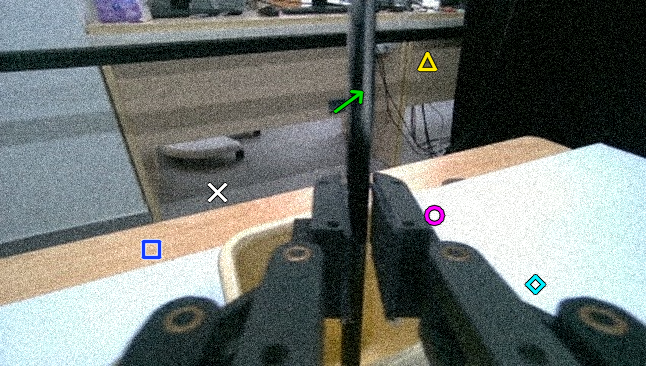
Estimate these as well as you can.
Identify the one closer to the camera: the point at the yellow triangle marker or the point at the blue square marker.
The point at the blue square marker
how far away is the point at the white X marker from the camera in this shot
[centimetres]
156.2cm
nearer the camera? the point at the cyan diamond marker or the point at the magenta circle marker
The point at the cyan diamond marker
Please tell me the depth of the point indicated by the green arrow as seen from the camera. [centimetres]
9.2cm
